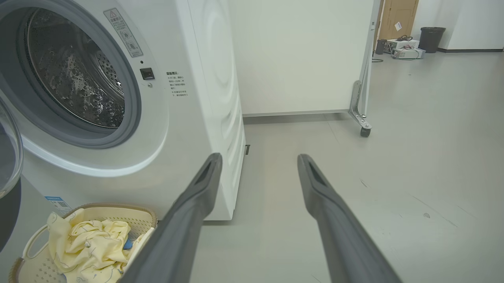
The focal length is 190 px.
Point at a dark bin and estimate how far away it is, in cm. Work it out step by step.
Position in the image: (431, 35)
Endpoints: (420, 38), (440, 40)
Apparent span = sqrt((440 - 420)^2 + (40 - 38)^2) = 20 px
True span: about 20.9 cm
Depth = focal length * true span / apparent span = 190 * 20.9 / 20 = 198.5 cm
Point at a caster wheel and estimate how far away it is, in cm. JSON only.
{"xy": [364, 131], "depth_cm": 83.8}
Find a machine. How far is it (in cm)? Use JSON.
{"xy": [144, 105], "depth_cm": 36.5}
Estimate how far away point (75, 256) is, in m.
0.411
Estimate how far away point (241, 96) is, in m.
0.913
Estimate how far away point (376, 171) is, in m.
0.668
